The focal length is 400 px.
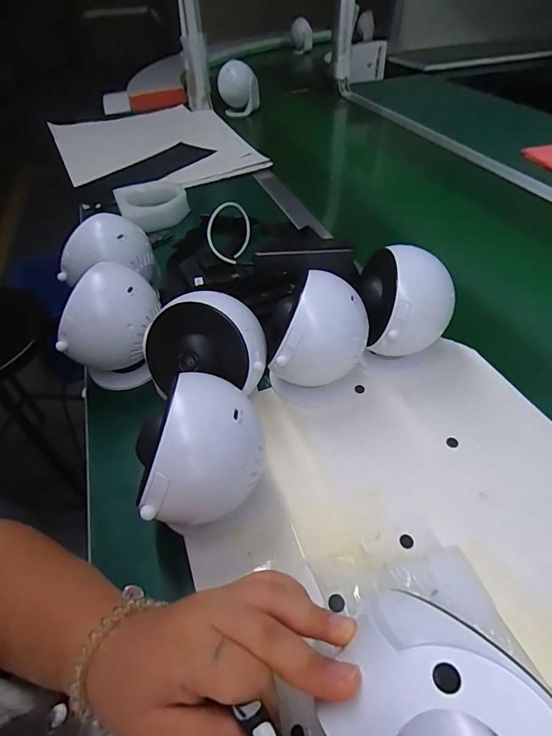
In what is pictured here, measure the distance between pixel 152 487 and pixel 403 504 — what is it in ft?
0.668

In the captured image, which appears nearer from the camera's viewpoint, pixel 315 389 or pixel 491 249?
pixel 315 389

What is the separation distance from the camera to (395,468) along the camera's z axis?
0.359 m

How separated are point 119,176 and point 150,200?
0.917ft

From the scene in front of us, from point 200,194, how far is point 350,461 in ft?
2.214

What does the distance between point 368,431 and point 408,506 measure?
0.079 meters

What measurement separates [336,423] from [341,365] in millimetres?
62

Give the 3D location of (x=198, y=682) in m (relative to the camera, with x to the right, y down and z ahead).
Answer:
(-0.033, 0.136, 0.175)

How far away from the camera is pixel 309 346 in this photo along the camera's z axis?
0.346 metres

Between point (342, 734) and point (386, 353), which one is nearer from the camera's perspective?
point (342, 734)

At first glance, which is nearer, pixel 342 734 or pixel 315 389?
pixel 342 734

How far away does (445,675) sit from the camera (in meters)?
0.153

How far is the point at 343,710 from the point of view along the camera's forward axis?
161 mm

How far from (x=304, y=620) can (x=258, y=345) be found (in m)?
0.208

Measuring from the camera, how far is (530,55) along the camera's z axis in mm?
1879

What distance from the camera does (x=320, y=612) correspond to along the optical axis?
192 millimetres

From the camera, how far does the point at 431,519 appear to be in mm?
327

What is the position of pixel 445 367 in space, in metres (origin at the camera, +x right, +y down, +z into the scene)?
(0.186, -0.001, 0.445)

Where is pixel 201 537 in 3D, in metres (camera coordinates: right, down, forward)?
(-0.059, 0.135, 0.323)

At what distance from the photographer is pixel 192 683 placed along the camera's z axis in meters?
0.176

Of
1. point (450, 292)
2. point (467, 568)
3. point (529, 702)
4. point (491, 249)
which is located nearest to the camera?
point (529, 702)

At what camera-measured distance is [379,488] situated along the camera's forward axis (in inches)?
13.51

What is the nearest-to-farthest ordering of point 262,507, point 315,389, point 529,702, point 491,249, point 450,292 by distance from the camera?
point 529,702
point 262,507
point 450,292
point 315,389
point 491,249
